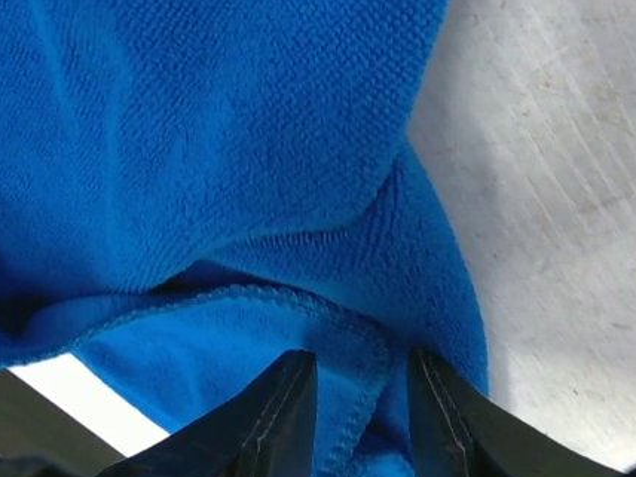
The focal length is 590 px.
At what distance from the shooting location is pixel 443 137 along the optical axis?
11.8 centimetres

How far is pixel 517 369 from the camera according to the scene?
0.503ft

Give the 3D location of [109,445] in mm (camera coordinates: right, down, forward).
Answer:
(-110, 109, 309)

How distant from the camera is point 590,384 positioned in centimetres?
14.6

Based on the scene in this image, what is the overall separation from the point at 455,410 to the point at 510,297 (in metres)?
0.050

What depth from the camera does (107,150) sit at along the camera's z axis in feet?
0.465

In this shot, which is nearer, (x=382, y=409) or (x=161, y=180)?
(x=161, y=180)

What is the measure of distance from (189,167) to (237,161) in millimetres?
13

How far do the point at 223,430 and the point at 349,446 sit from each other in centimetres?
8.1

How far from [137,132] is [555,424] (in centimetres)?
13.6

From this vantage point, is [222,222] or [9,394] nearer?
[222,222]

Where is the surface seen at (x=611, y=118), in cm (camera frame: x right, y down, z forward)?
(5.3, -2.2, 10.2)

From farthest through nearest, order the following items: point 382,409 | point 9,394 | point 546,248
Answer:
point 9,394 > point 382,409 > point 546,248

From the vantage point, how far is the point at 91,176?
15.2 centimetres

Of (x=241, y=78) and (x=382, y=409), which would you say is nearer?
(x=241, y=78)

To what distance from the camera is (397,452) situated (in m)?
0.168

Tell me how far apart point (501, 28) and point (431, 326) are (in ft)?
0.219

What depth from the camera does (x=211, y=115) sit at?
11.9cm

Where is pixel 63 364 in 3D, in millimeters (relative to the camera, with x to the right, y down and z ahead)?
(-111, 56, 261)

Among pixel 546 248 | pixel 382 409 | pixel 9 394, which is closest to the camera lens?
pixel 546 248

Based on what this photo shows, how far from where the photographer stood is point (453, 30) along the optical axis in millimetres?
104

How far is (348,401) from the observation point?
0.156 meters

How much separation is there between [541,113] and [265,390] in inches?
2.87
